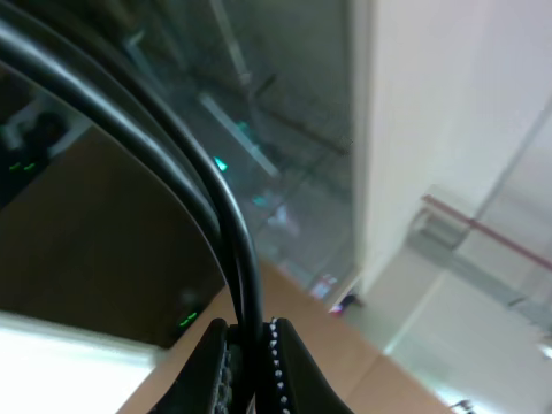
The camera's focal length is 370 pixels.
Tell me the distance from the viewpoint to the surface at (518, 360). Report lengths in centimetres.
329.0 centimetres
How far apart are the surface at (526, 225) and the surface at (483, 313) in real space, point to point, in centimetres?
99.1 centimetres
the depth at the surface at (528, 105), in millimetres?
1996 millimetres
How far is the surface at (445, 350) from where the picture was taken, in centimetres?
339.9 centimetres
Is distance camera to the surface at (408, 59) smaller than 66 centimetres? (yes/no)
no
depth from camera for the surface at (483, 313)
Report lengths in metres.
3.445 metres
